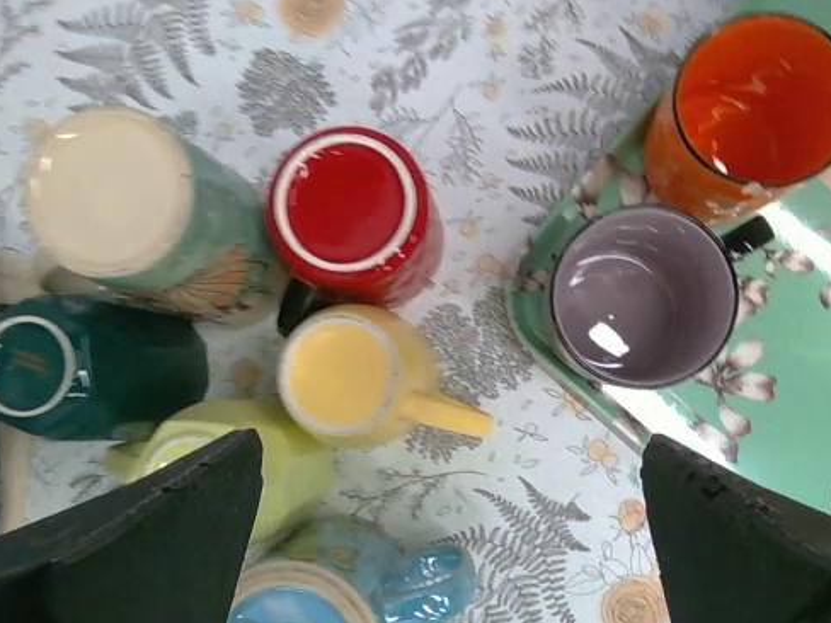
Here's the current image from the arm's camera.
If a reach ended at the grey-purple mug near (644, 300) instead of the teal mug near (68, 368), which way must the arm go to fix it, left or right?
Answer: left
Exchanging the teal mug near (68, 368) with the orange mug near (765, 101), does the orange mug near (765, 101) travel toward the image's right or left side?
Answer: left
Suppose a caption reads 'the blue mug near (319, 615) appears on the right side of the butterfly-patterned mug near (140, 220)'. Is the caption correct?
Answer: yes
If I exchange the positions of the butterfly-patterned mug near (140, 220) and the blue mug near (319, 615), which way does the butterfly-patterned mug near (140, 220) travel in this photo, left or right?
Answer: right
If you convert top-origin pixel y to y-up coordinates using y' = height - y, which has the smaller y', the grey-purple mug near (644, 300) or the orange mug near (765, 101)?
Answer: the grey-purple mug
